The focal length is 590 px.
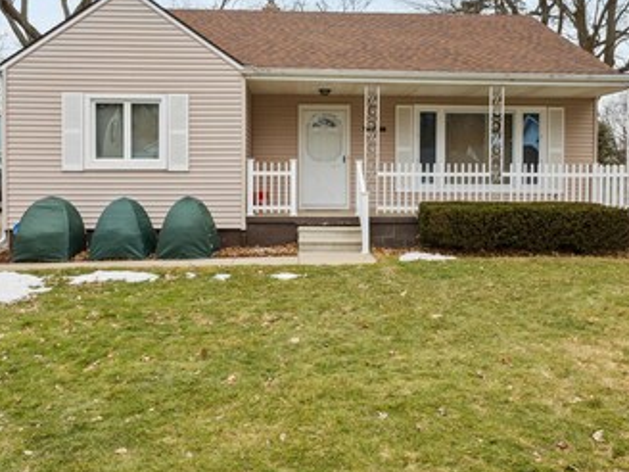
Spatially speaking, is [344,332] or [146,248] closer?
[344,332]

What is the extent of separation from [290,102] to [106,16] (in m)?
3.75

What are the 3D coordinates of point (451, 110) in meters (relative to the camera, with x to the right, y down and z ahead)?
(2.83, -2.60, 11.95)

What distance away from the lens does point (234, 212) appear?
10.3 m

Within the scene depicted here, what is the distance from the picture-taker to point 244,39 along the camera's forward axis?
12304mm

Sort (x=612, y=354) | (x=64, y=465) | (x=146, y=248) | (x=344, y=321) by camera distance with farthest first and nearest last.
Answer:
(x=146, y=248), (x=344, y=321), (x=612, y=354), (x=64, y=465)

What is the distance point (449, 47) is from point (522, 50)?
1.49 meters

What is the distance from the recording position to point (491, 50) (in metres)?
11.9

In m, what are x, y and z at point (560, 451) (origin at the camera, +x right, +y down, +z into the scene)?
(1.30, 1.12, 3.16)

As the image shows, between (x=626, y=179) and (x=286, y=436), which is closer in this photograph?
(x=286, y=436)

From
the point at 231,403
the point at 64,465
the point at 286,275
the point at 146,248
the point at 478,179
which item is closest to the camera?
the point at 64,465

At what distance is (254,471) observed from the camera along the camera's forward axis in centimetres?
305

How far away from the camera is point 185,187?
10.2 metres

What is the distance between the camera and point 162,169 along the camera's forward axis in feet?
33.2

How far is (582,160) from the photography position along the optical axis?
478 inches

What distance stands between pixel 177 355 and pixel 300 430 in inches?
62.9

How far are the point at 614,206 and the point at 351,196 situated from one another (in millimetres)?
4802

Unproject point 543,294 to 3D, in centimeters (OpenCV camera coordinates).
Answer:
(246, 61, 634)

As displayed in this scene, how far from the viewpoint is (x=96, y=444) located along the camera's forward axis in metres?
3.35

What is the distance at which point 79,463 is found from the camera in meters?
3.16

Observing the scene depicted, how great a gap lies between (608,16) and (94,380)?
21824 mm

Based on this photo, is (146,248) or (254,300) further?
(146,248)

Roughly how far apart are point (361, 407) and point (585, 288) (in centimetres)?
397
